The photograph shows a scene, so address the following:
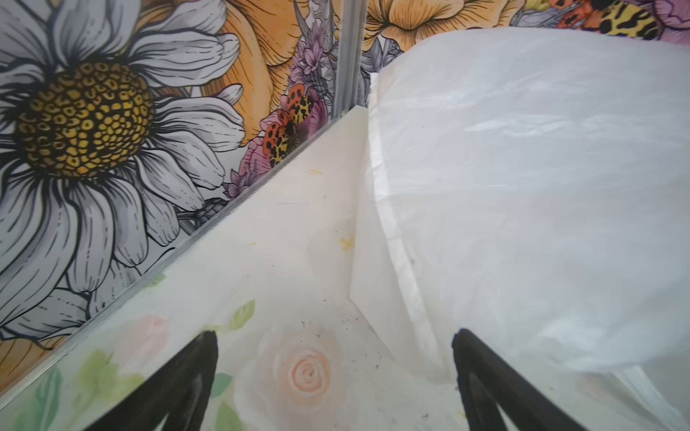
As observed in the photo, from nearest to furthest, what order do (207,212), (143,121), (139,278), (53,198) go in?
1. (53,198)
2. (143,121)
3. (139,278)
4. (207,212)

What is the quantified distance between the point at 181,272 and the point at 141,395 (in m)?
0.228

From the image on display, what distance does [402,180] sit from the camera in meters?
0.210

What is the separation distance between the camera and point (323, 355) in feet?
0.709

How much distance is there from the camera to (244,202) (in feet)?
1.083

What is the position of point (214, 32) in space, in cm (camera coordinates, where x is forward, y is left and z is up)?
(26.5, 13.3, 17.9)

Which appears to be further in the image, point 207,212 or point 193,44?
point 207,212

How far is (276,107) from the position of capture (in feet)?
1.308

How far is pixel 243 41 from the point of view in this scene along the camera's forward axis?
11.81 inches

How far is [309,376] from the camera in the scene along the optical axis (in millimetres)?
205

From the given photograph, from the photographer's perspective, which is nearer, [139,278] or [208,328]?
[208,328]

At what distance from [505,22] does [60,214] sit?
60.9 centimetres

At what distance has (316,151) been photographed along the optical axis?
41.9cm

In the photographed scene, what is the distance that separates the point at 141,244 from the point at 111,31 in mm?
200

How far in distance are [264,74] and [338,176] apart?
0.173m

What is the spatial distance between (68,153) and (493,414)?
31.3cm

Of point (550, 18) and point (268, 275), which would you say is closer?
point (268, 275)

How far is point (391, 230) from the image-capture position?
0.596ft

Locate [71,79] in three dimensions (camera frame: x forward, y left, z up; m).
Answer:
(0.184, 0.201, 0.091)

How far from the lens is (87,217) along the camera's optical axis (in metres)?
0.228

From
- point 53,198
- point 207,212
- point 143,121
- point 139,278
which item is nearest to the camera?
point 53,198

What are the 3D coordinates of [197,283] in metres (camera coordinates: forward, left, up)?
(0.252, 0.144, -0.074)

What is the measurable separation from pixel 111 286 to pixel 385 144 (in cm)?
33.4
